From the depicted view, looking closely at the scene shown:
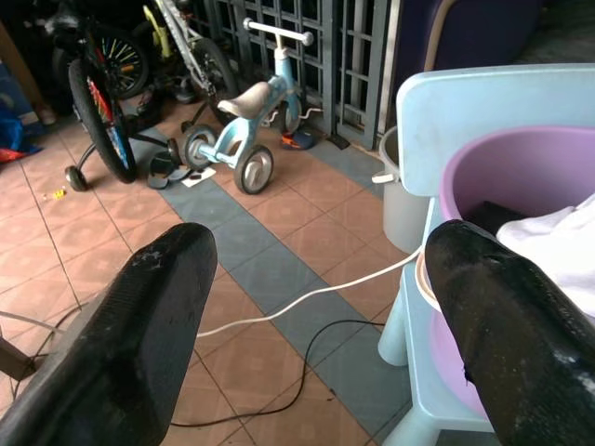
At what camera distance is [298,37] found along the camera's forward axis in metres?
1.270

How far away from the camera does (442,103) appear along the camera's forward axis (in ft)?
1.664

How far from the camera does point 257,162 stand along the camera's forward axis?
127.3 cm

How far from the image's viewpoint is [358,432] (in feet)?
2.608

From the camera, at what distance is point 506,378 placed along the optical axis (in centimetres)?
6.8

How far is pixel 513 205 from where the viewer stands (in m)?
0.536

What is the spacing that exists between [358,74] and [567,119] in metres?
0.940

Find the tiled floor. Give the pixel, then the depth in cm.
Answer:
[289,224], 121.7 cm

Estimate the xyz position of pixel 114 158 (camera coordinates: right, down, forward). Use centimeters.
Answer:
(-60.7, -21.2, 122.0)

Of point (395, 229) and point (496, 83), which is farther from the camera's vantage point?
point (395, 229)

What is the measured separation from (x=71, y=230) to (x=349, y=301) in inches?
37.51

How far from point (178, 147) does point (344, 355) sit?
0.991 m

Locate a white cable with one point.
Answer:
(319, 291)

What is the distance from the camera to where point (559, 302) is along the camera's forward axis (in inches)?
2.46

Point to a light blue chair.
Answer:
(465,103)

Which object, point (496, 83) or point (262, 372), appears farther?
point (262, 372)

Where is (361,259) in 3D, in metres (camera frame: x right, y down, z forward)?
(0.174, 0.106, 1.098)

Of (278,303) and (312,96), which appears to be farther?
(312,96)

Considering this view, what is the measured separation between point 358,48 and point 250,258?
81.8 centimetres

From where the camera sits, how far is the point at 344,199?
50.69 inches
